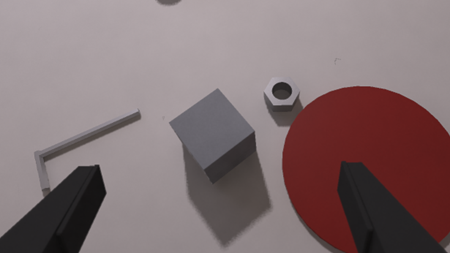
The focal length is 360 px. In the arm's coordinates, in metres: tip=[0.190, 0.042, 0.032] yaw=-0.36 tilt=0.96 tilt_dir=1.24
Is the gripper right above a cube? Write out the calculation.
Cube: pixel (215, 134)
Where the gripper would land if lowered vertically: (233, 202)
Error right in the picture ≈ -0.006 m
Error up in the picture ≈ 0.029 m
Picture right, in the arm's axes = (cos(yaw), sin(yaw)) = (cos(-0.36), sin(-0.36)) = (0.936, -0.352)
Picture up, in the arm's axes = (-sin(yaw), cos(yaw)) = (0.352, 0.936)
Move = error right × picture right + error up × picture up = -0.006 × (0.936, -0.352) + 0.029 × (0.352, 0.936) = (0.005, 0.029) m
Target = tip + move = (0.190, 0.042) + (0.005, 0.029) = (0.195, 0.071) m
Length of the move = √(0.005² + 0.029²) = 0.029 m
Lined up (within 0.02 m)? 0.029 ≥ 0.02, so no
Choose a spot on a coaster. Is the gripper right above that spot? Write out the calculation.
Coaster: pixel (384, 148)
Where the gripper would land if lowered vertically: (233, 202)
Error right in the picture ≈ 0.087 m
Error up in the picture ≈ 0.027 m
Picture right, in the arm's axes = (cos(yaw), sin(yaw)) = (cos(-0.36), sin(-0.36)) = (0.936, -0.352)
Picture up, in the arm's axes = (-sin(yaw), cos(yaw)) = (0.352, 0.936)
Move = error right × picture right + error up × picture up = 0.087 × (0.936, -0.352) + 0.027 × (0.352, 0.936) = (0.091, -0.005) m
Target = tip + move = (0.190, 0.042) + (0.091, -0.005) = (0.281, 0.037) m
Length of the move = √(0.091² + (-0.005)²) = 0.091 m
Lined up (within 0.02 m)? 0.091 ≥ 0.02, so no
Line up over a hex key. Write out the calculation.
Hex key: pixel (72, 140)
Where the gripper would land if lowered vertically: (233, 202)
Error right in the picture ≈ -0.098 m
Error up in the picture ≈ 0.039 m
Picture right, in the arm's axes = (cos(yaw), sin(yaw)) = (cos(-0.36), sin(-0.36)) = (0.936, -0.352)
Picture up, in the arm's axes = (-sin(yaw), cos(yaw)) = (0.352, 0.936)
Move = error right × picture right + error up × picture up = -0.098 × (0.936, -0.352) + 0.039 × (0.352, 0.936) = (-0.078, 0.071) m
Target = tip + move = (0.190, 0.042) + (-0.078, 0.071) = (0.112, 0.113) m
Length of the move = √((-0.078)² + 0.071²) = 0.105 m
Already lined up (within 0.02 m)? 0.105 ≥ 0.02, so no
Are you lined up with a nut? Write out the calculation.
Nut: pixel (282, 85)
Where the gripper would land if lowered vertically: (233, 202)
Error right in the picture ≈ 0.031 m
Error up in the picture ≈ 0.070 m
Picture right, in the arm's axes = (cos(yaw), sin(yaw)) = (cos(-0.36), sin(-0.36)) = (0.936, -0.352)
Picture up, in the arm's axes = (-sin(yaw), cos(yaw)) = (0.352, 0.936)
Move = error right × picture right + error up × picture up = 0.031 × (0.936, -0.352) + 0.070 × (0.352, 0.936) = (0.054, 0.055) m
Target = tip + move = (0.190, 0.042) + (0.054, 0.055) = (0.244, 0.097) m
Length of the move = √(0.054² + 0.055²) = 0.077 m
Lined up (within 0.02 m)? 0.077 ≥ 0.02, so no
